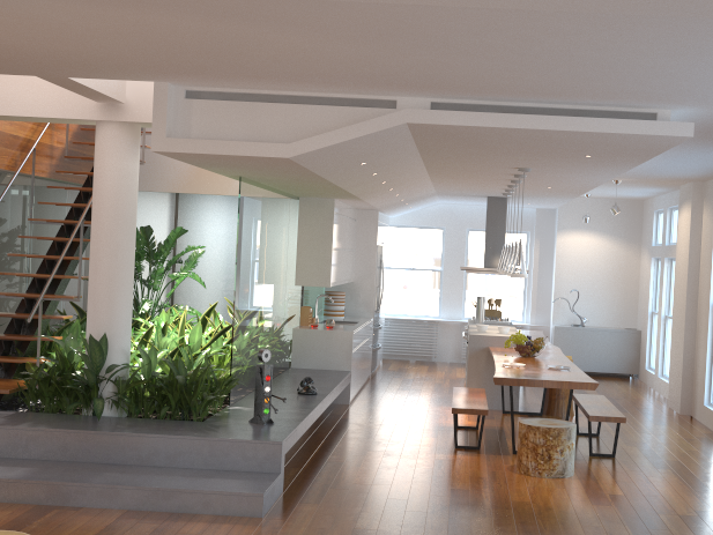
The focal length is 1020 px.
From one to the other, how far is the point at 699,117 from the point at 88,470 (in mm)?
4685

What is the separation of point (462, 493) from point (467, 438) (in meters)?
2.26

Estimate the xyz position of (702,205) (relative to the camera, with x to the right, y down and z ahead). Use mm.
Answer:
(3991, -722, 11583)

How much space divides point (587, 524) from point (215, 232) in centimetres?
676

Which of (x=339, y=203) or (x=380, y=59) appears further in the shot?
(x=339, y=203)

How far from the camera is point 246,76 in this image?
20.3 ft

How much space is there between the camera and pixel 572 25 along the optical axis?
4308 mm

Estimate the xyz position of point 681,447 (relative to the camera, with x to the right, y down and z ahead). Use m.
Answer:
(3.07, 1.71, 9.49)

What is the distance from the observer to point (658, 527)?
6.55m

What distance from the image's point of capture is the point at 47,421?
7527 millimetres

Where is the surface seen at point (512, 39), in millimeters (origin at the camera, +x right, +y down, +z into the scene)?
(715, -1044, 4663)

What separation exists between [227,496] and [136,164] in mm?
2781

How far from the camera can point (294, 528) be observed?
20.5 feet

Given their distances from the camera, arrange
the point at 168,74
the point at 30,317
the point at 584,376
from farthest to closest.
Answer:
the point at 584,376 → the point at 30,317 → the point at 168,74

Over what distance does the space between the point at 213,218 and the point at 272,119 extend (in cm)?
565

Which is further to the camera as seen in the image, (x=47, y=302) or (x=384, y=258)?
(x=384, y=258)

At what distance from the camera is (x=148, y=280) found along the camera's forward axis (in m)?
11.2

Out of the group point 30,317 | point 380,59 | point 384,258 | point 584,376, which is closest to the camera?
point 380,59

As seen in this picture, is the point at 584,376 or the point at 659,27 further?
the point at 584,376

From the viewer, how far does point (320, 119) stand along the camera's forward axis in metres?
6.65

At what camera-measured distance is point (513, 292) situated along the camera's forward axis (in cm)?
1633

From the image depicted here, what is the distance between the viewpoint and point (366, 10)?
4.30 meters

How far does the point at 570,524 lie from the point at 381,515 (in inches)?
48.3
